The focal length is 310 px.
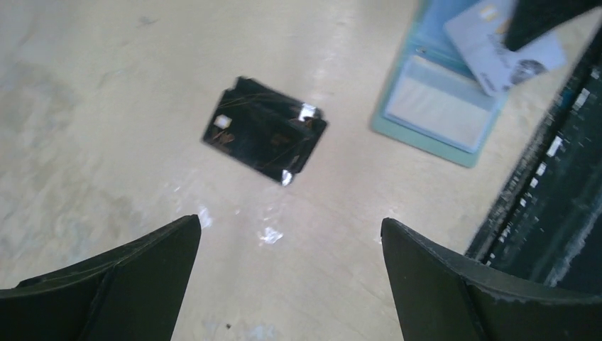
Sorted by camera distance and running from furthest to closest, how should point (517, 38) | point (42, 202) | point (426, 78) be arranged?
point (42, 202), point (426, 78), point (517, 38)

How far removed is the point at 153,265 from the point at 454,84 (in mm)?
267

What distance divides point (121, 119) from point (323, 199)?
21.1 centimetres

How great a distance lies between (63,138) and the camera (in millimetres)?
299

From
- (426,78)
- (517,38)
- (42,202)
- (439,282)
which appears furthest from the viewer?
(42,202)

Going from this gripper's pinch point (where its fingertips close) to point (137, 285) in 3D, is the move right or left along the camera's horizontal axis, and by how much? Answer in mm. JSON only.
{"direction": "left", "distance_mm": 43}

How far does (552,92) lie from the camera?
272mm

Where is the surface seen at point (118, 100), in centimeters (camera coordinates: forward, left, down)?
(29.1, 18.0, -7.0)

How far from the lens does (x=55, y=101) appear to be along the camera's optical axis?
294mm

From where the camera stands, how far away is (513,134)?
0.279 meters

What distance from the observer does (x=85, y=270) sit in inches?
3.12

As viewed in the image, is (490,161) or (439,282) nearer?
(439,282)

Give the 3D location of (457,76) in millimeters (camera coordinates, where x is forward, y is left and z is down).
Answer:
(264, -132, -84)

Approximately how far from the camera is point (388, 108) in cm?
27.5

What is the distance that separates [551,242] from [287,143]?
0.878 ft

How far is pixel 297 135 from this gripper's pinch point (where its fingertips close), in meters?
0.144

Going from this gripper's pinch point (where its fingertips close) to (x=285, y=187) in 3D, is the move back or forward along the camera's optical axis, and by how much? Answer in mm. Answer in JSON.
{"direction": "forward", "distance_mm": 148}

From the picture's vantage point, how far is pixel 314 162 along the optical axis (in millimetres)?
291

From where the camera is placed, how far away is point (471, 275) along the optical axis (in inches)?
3.11

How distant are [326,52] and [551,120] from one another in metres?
0.215

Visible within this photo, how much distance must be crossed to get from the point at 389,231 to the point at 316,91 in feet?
0.591

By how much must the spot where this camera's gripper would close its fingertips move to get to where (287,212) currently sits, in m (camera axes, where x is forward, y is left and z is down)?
(0.152, 0.010, 0.015)

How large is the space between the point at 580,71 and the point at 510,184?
0.374 feet

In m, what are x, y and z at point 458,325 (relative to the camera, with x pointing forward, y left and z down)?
(0.075, -0.038, 0.038)

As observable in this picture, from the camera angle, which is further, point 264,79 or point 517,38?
point 264,79

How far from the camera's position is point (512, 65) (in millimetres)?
233
